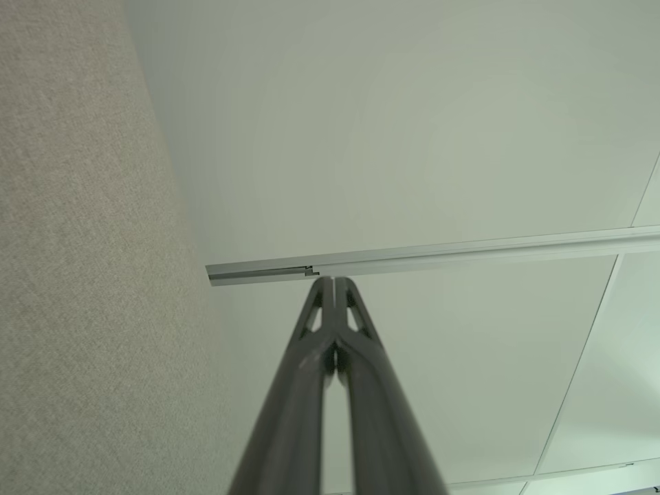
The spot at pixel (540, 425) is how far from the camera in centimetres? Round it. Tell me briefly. I'd say 109 cm.
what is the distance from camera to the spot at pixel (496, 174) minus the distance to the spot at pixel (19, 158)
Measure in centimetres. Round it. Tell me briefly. By about 52 cm.
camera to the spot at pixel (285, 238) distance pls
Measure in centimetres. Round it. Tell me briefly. The camera is 73 cm from the spot at pixel (285, 238).
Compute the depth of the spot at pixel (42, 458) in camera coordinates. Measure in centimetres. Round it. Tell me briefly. It's roughly 16 cm from the lens.
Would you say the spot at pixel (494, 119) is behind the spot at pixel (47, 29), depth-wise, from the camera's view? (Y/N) Y
